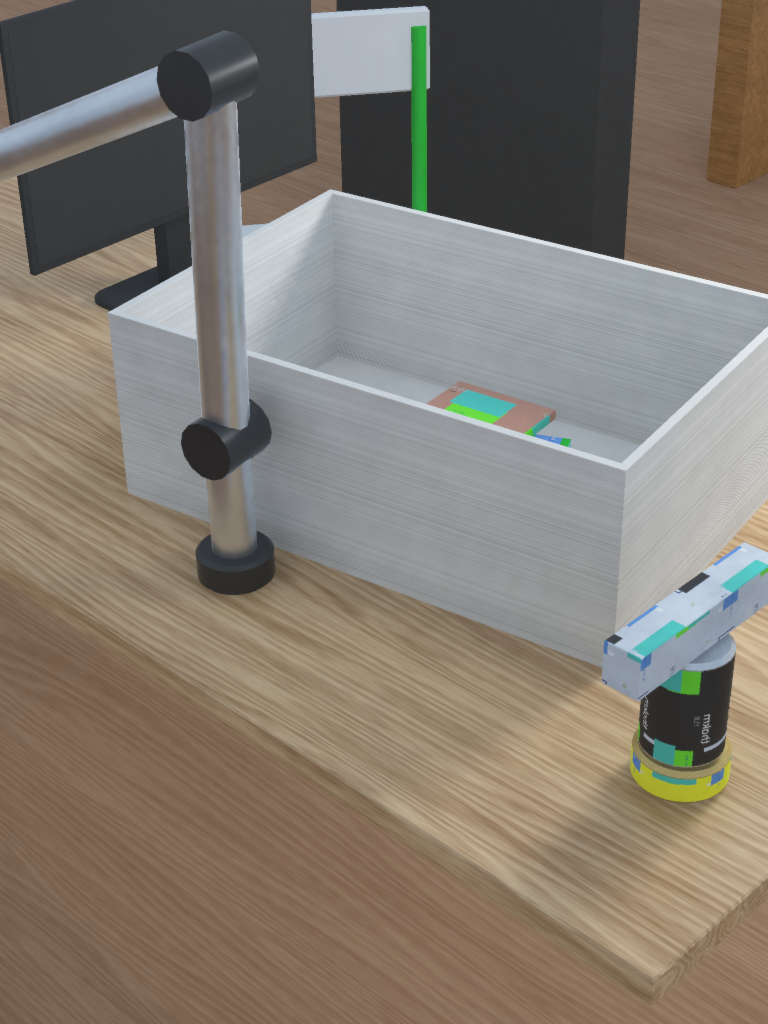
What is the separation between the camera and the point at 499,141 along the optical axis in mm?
3805

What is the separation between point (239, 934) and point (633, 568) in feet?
3.322

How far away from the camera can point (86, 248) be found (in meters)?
2.181

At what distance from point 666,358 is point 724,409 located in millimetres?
236

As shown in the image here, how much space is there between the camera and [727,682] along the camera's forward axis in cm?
141.9

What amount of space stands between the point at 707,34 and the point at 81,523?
14.505ft

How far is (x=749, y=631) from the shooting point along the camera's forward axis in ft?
5.503

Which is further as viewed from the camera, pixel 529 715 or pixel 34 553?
pixel 34 553

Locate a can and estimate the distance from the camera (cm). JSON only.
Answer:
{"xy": [690, 710], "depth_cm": 141.8}

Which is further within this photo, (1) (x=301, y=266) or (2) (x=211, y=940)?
(2) (x=211, y=940)

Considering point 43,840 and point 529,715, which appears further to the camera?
point 43,840

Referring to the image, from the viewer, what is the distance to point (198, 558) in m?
1.743

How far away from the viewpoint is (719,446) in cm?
169.9

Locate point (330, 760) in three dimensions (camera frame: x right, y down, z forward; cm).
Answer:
(-4.7, 21.9, 152.6)

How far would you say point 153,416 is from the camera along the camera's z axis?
1.831m

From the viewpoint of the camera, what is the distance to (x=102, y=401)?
2.095m

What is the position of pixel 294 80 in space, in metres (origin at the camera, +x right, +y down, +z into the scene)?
(-0.122, -0.588, 2.357)

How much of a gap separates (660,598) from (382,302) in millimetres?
601
